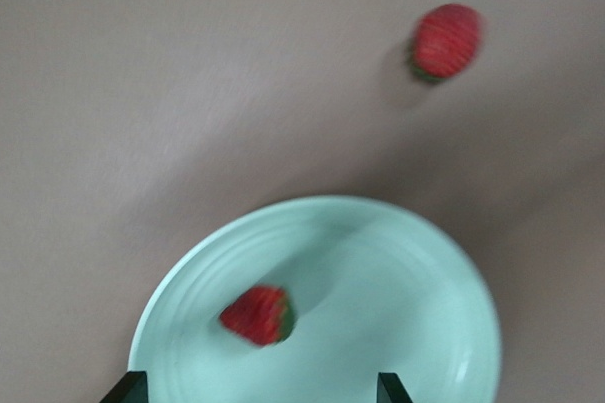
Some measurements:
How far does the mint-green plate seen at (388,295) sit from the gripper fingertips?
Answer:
roughly 90 mm
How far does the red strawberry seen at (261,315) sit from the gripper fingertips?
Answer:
roughly 33 mm
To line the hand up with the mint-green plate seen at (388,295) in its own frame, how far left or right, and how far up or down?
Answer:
right 67 mm, up 23 mm
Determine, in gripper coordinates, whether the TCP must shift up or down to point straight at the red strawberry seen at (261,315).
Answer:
up
